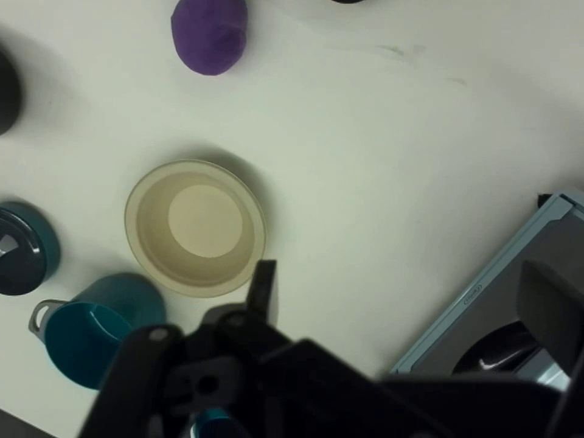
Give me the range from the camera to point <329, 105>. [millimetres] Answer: 460
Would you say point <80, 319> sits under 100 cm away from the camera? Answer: Yes.
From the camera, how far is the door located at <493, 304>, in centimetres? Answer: 41.0
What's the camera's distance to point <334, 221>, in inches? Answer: 19.6
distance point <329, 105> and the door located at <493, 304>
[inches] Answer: 9.9
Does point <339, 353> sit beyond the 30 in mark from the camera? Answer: No.
